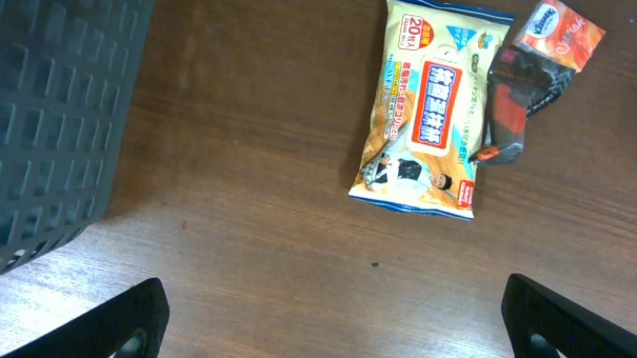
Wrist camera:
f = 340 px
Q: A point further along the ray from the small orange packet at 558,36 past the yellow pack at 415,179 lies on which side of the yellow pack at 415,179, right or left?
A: left
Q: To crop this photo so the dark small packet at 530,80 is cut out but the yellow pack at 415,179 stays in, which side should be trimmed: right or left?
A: right
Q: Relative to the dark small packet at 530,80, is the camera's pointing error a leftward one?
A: yes
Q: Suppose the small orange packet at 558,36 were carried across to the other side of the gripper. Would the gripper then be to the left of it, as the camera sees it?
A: no
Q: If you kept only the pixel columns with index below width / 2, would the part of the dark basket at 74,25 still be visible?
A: yes
